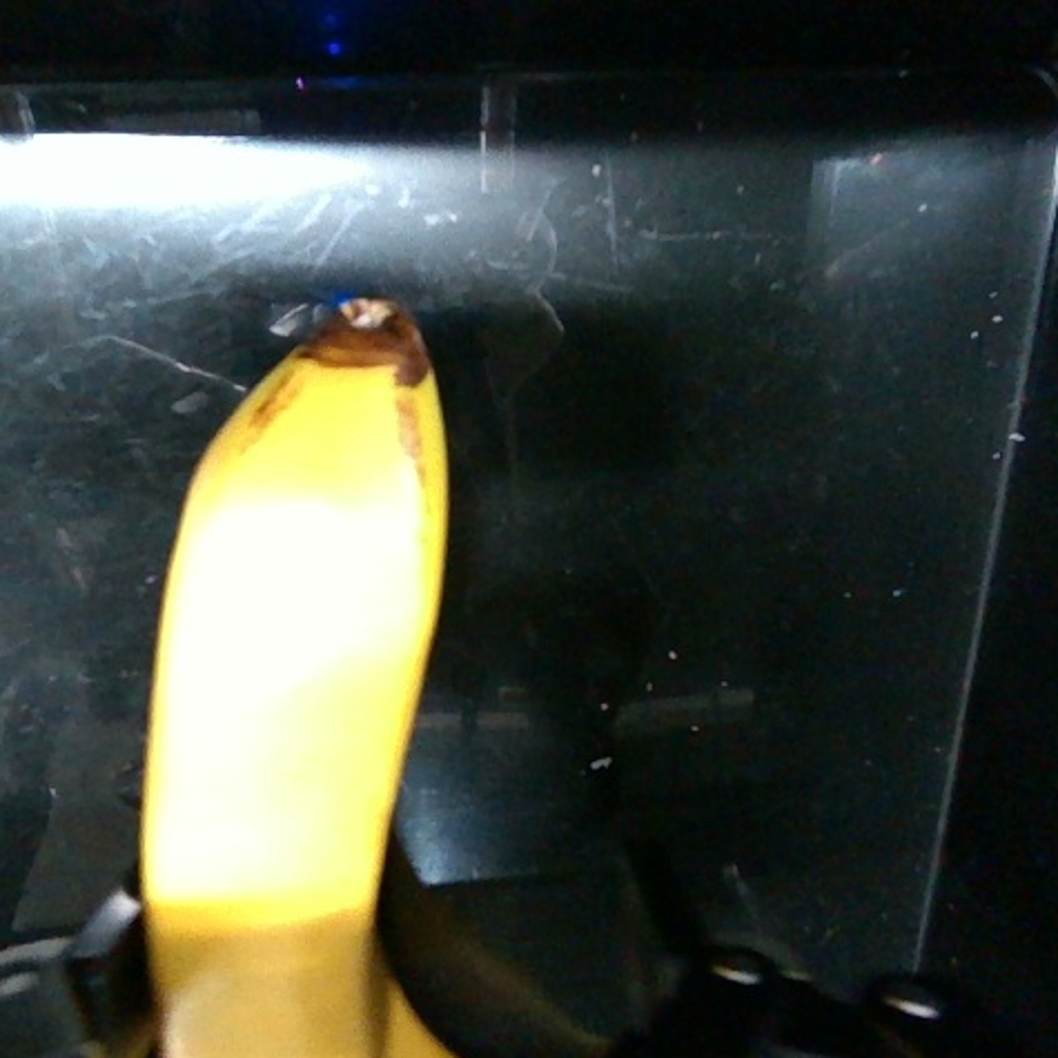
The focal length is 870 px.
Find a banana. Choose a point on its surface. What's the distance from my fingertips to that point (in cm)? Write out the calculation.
Where the fingertips would meet: at (409, 870), depth ≈ 16.4 cm
Banana: at (290, 671), depth ≈ 10.5 cm
Ahead = object depth − fingertip depth = 10.5 − 16.4 = -5.9 cm
Right of the fingertips ≈ -1.1 cm
Down from the fingertips ≈ -4.7 cm
Distance = √(ahead² + right² + down²) = √((-5.9)² + (-1.1)² + (-4.7)²) = 7.6 cm
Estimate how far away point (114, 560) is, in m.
0.137
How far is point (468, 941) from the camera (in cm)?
16.1
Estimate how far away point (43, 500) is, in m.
0.133
